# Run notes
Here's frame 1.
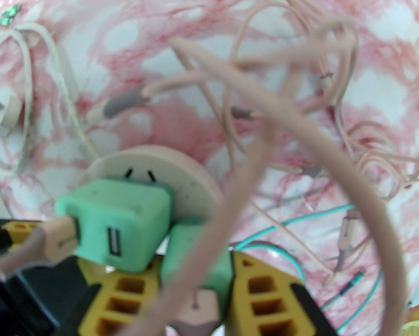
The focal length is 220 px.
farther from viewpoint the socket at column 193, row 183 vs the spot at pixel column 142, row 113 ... The spot at pixel column 142, row 113
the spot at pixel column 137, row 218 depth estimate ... 7 cm
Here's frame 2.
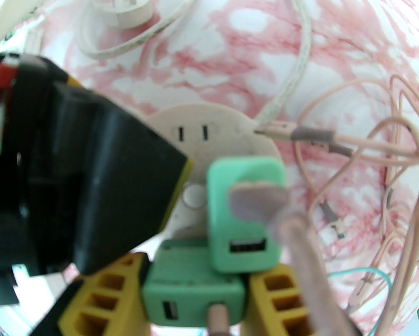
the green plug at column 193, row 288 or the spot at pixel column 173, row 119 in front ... The green plug at column 193, row 288
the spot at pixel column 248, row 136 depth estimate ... 11 cm
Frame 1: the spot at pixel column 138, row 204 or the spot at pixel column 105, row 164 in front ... The spot at pixel column 138, row 204
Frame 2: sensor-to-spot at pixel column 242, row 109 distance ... 14 cm
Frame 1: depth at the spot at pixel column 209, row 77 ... 13 cm
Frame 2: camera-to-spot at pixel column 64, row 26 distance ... 15 cm
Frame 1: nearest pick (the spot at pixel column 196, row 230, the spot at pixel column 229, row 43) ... The spot at pixel column 196, row 230
